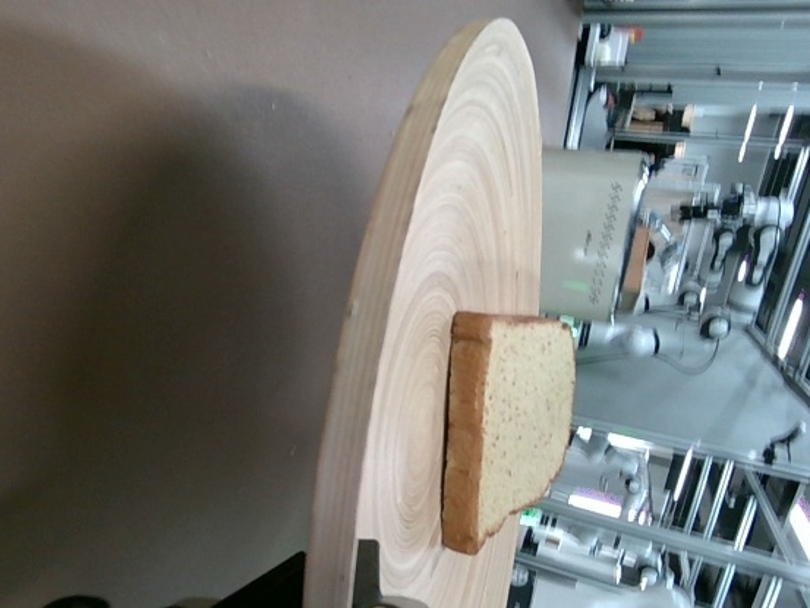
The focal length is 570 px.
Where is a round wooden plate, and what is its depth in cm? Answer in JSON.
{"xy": [451, 245], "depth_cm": 22.0}
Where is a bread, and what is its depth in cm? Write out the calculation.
Pixel: (513, 369)
Endpoints: (503, 524), (515, 316)
Span in the image = √((515 − 503)² + (524 − 316)²) = 208 px
Physical span ≈ 10.0 cm
Distance from the camera = focal length × physical span / span in the image = 570 × 10.0 / 208 = 27.4 cm
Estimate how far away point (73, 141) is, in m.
0.165
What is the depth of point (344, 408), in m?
0.114
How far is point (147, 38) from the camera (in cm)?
18.2
